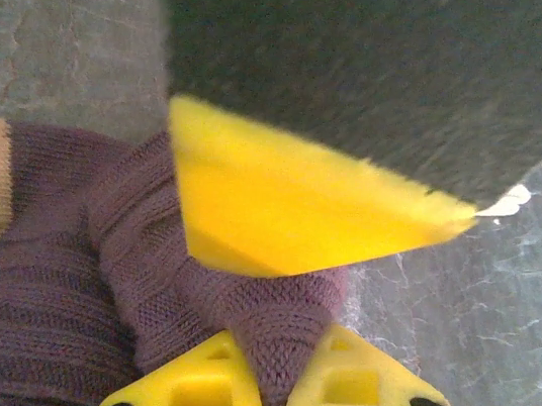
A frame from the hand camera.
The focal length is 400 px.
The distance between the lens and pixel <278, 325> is 3.1 in.
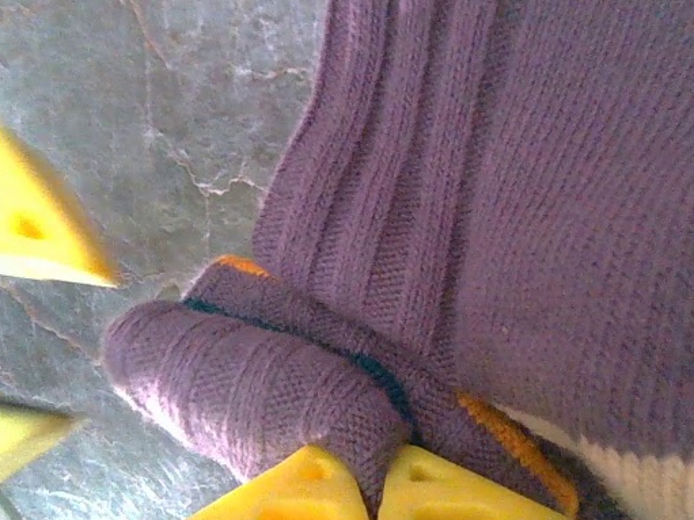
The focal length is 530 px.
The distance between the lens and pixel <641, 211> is 2.8 in.
